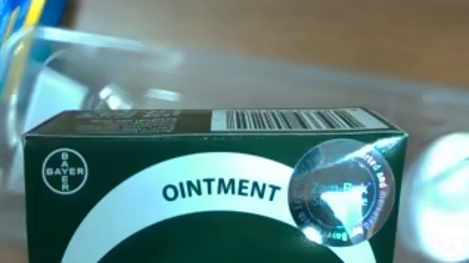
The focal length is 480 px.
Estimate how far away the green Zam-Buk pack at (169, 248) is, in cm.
7.9
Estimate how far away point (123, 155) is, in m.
0.07
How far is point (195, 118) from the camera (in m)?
0.09
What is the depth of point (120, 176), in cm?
7.6
